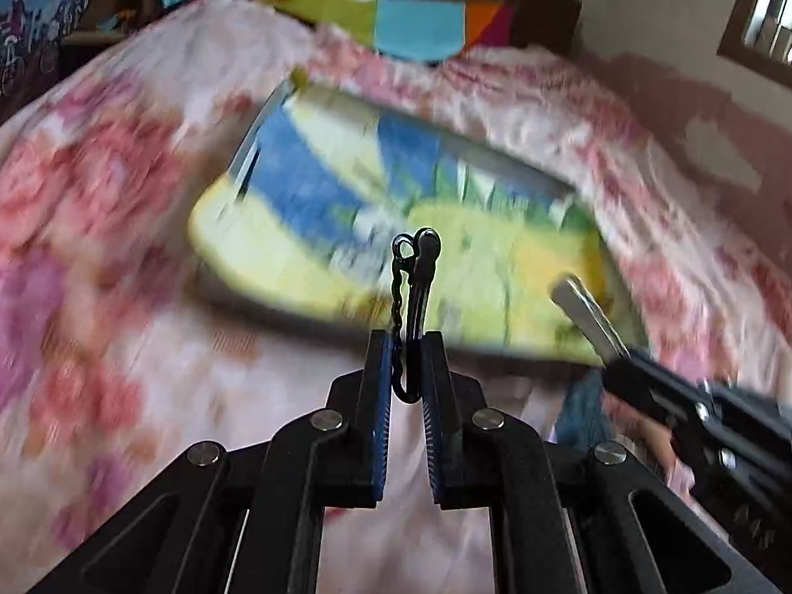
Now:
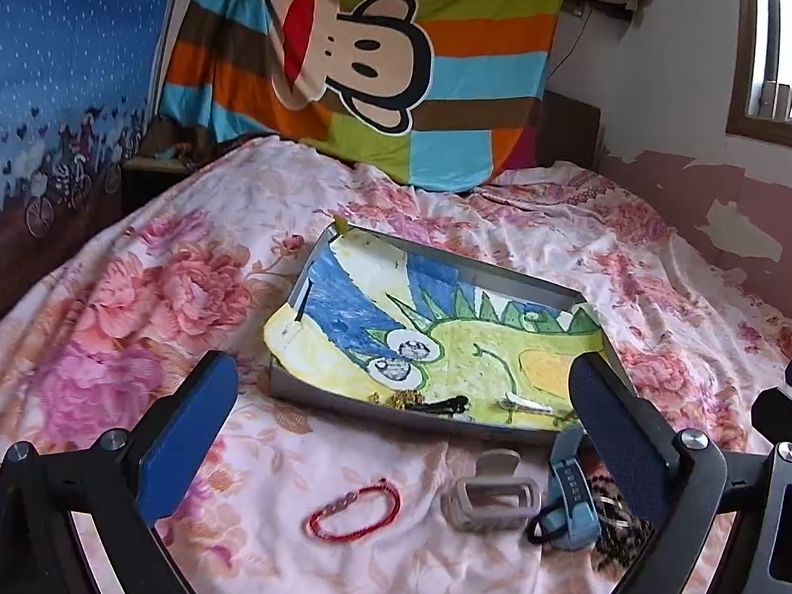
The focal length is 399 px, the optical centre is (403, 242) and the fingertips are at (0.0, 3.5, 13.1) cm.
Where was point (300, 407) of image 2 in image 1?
[247, 322]
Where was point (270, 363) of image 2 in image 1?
[203, 259]
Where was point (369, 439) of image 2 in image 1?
[340, 367]
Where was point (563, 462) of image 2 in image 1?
[583, 396]
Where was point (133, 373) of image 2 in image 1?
[30, 292]
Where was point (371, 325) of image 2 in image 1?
[335, 203]
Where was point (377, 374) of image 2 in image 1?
[344, 268]
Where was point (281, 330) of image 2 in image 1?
[217, 211]
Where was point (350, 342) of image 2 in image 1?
[309, 224]
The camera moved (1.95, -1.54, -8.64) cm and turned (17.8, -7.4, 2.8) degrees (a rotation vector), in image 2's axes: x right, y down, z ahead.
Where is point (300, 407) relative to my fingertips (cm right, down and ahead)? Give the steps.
Match in image 1: (247, 322)
Lens distortion: too large to triangulate
Estimated depth ≈ 28.1 cm
Right of the camera ≈ -7.9 cm
Down from the camera ≈ 12.7 cm
Offset = (right, down, depth) − fingertips = (-7.9, 12.7, 28.1) − (0.0, 3.5, 13.1) = (-7.9, 9.2, 15.0) cm
Between the fingers? no
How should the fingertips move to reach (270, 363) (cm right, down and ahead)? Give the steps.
Match in image 1: (203, 259)
Lens distortion: too large to triangulate
Estimated depth ≈ 27.3 cm
Right of the camera ≈ -9.8 cm
Down from the camera ≈ 8.9 cm
Offset = (right, down, depth) − fingertips = (-9.8, 8.9, 27.3) − (0.0, 3.5, 13.1) = (-9.8, 5.4, 14.2) cm
Between the fingers? no
